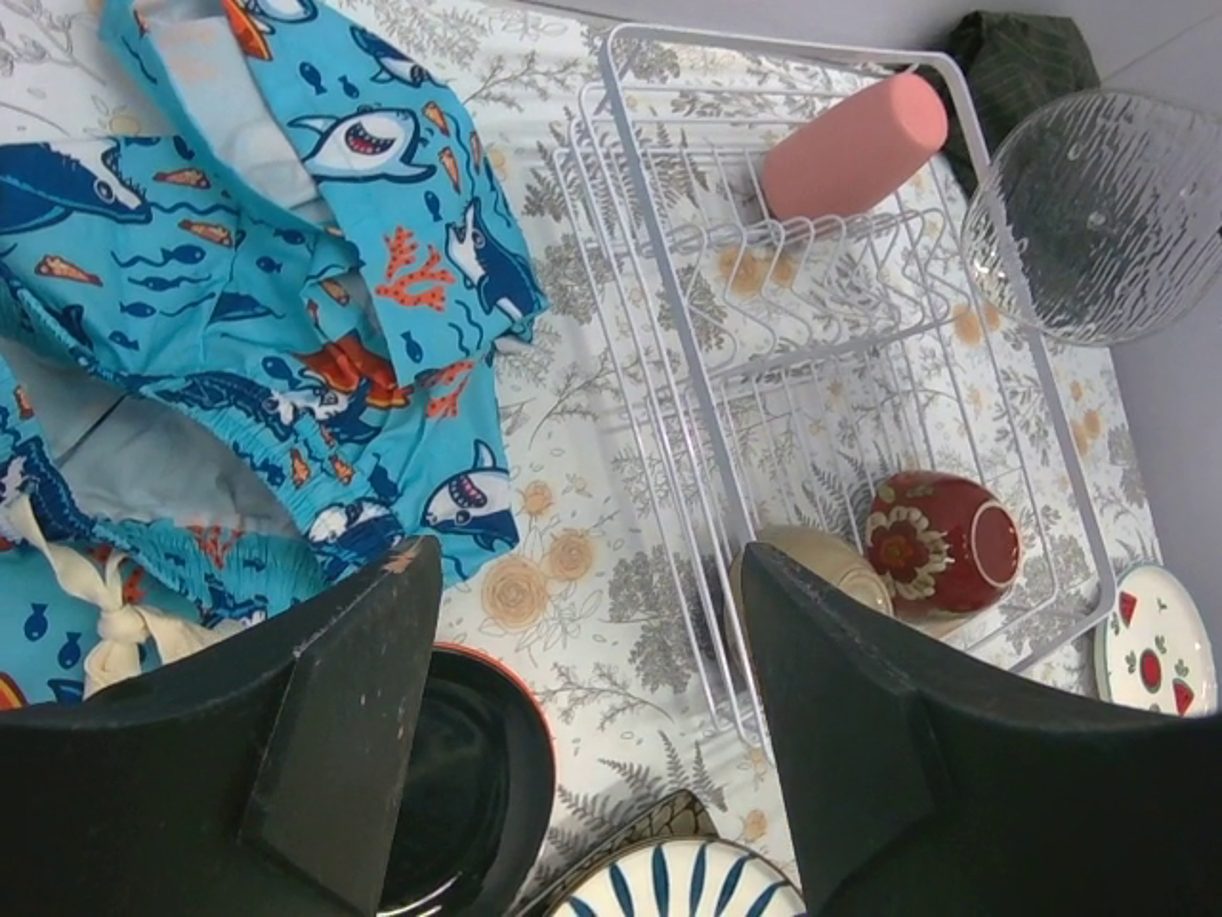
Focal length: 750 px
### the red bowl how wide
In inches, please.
about 4.1 in

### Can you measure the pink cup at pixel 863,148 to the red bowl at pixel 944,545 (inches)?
about 10.3 in

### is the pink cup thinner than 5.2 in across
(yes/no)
yes

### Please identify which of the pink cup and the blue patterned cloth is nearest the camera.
the blue patterned cloth

